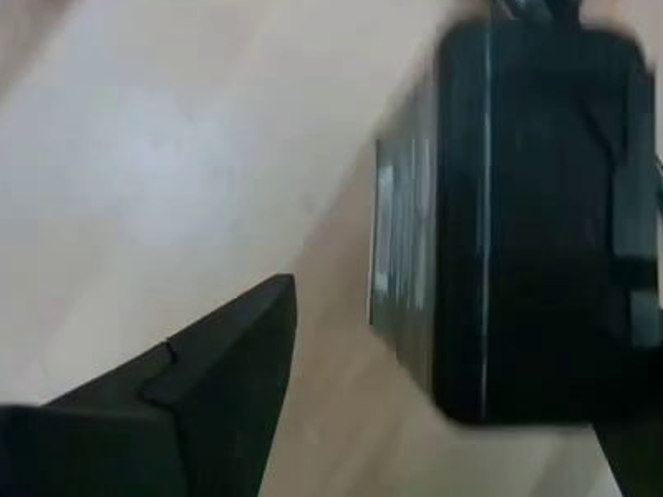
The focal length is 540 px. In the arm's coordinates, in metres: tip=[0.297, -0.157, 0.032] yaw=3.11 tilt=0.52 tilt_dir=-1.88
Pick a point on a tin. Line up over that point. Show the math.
Tin: pixel (532, 216)
Spot straight below the gripper: (435, 298)
Error right in the picture ≈ 0.002 m
Error up in the picture ≈ 0.011 m
Picture right, in the arm's axes = (cos(yaw), sin(yaw)) = (cos(3.11), sin(3.11)) = (-1.000, 0.032)
Picture up, in the arm's axes = (-sin(yaw), cos(yaw)) = (-0.032, -1.000)
Move = error right × picture right + error up × picture up = 0.002 × (-1.000, 0.032) + 0.011 × (-0.032, -1.000) = (-0.002, -0.011) m
Target = tip + move = (0.297, -0.157) + (-0.002, -0.011) = (0.295, -0.168) m
Length of the move = √((-0.002)² + (-0.011)²) = 0.011 m
Lined up already (within 0.02 m)? 0.011 < 0.02, so yes
